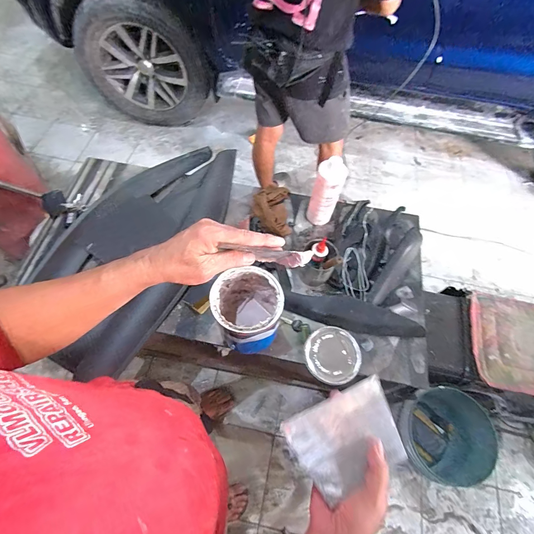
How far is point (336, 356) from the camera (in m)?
0.84
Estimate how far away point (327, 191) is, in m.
0.93
